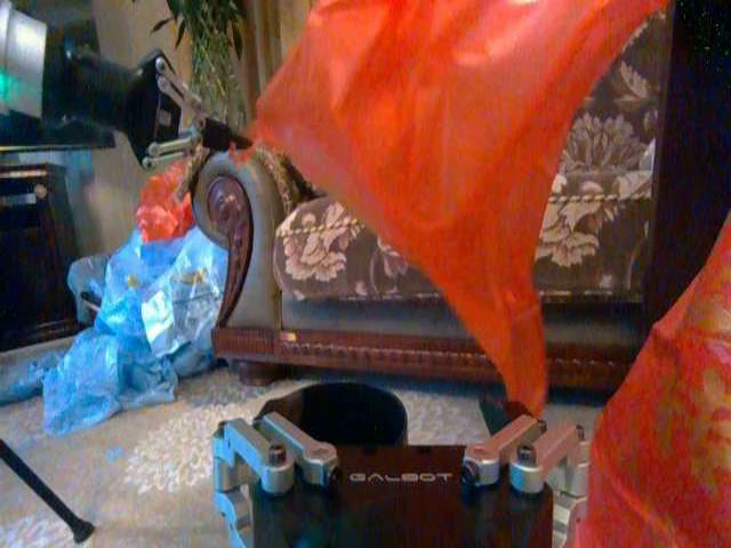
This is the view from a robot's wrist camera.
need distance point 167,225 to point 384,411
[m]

1.29 m

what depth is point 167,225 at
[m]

1.53 m

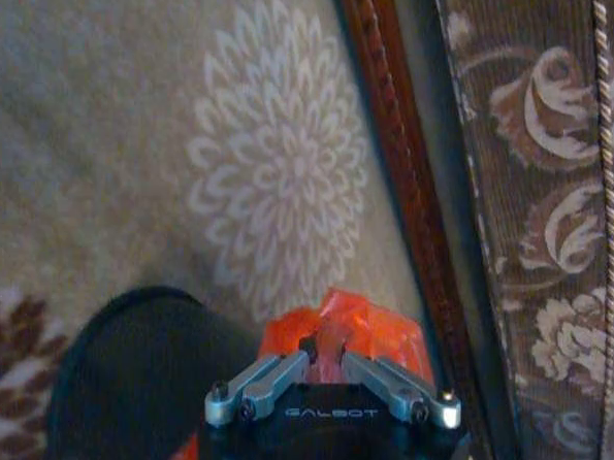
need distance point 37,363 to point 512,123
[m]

0.62 m

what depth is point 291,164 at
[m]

0.62 m

